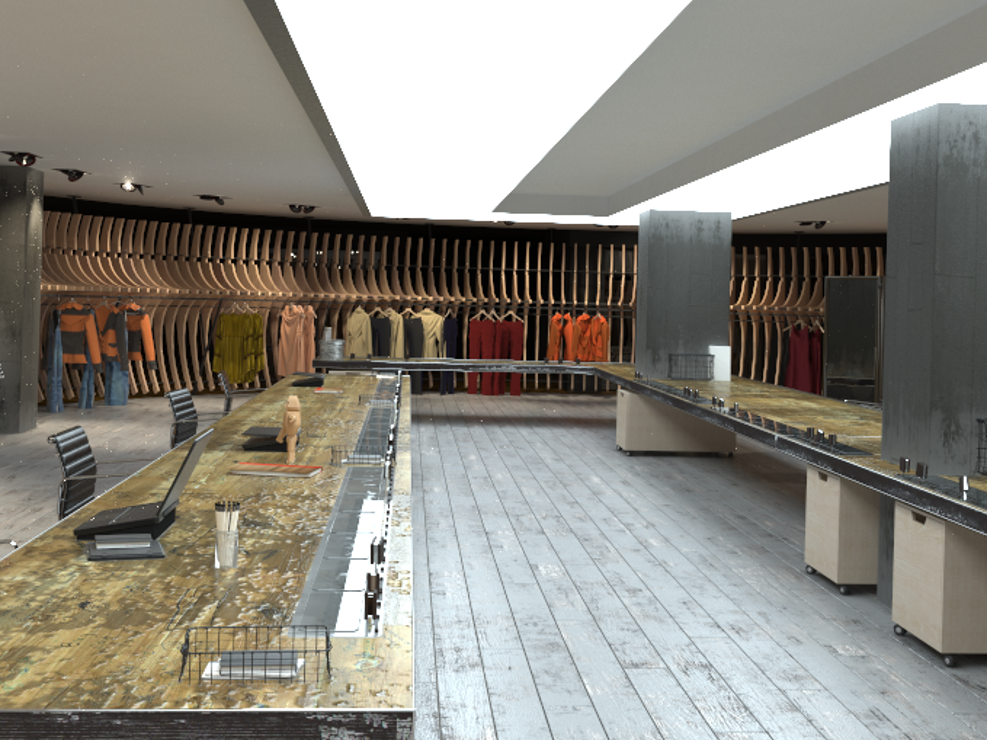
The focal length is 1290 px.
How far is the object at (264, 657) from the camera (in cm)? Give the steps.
Opposite edges: (180, 653), (330, 653)
True span: about 30.8 cm
Span in pixels = 330 - 180 = 150 px
Depth = focal length * true span / span in pixels = 1290 * 30.8 / 150 = 264.9 cm
